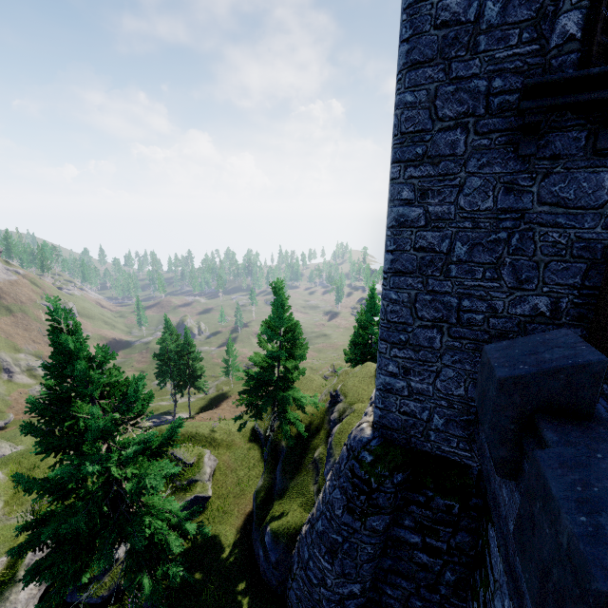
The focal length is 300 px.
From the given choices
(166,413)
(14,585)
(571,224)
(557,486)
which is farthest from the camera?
(166,413)

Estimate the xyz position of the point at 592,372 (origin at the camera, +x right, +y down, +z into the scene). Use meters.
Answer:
(3.98, 0.95, 4.20)

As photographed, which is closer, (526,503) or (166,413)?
(526,503)

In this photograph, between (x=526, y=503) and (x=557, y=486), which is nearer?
(x=557, y=486)

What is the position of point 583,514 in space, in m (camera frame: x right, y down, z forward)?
(2.19, 1.65, 2.38)

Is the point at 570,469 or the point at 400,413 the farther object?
the point at 400,413

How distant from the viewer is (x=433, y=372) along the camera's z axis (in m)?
8.66

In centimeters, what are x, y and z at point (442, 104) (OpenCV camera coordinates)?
(325, -468, 715)

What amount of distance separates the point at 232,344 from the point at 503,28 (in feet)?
170

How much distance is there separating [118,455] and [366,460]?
24.5 ft

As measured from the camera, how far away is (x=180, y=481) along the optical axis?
17.2 m

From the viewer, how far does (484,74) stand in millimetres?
6691

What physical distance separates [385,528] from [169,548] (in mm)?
6801

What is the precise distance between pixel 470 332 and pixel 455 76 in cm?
608

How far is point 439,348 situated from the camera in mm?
8438

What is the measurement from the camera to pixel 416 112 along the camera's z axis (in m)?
7.41

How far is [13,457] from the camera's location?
1883cm

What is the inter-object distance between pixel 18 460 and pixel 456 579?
2392 cm

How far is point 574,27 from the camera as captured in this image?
228 inches

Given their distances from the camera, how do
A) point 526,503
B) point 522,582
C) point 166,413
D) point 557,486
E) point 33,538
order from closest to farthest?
point 557,486, point 526,503, point 522,582, point 33,538, point 166,413

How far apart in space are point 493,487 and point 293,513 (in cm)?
1039

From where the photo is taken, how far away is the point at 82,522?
7992 mm

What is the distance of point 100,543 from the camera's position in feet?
27.9
